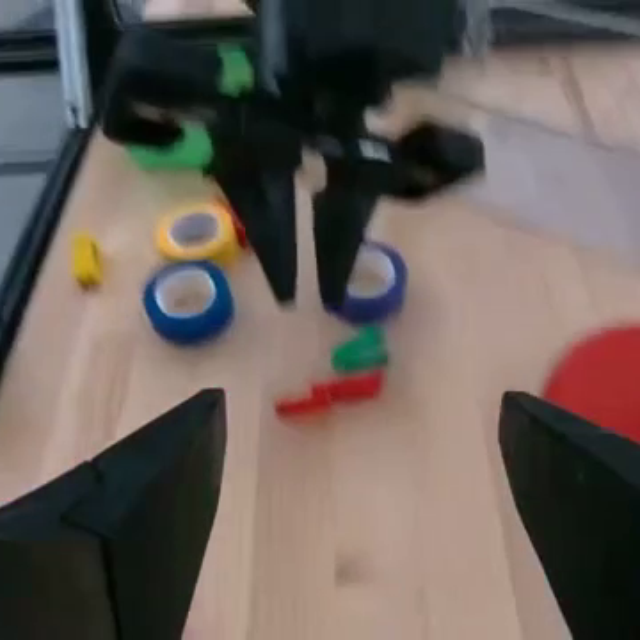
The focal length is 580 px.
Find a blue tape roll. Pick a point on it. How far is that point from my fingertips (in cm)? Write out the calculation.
Where the fingertips would meet: pixel (370, 415), depth ≈ 10.9 cm
Blue tape roll: pixel (187, 296), depth ≈ 41.0 cm
Forward = object depth - fingertip depth = 41.0 - 10.9 = 30.1 cm
Right of the fingertips ≈ -10.1 cm
Down from the fingertips ≈ -3.4 cm
Distance = √(forward² + right² + down²) = √(30.1² + (-10.1)² + (-3.4)²) = 31.9 cm
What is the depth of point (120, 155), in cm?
54.6
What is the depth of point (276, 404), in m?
0.362
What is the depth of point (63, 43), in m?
0.577
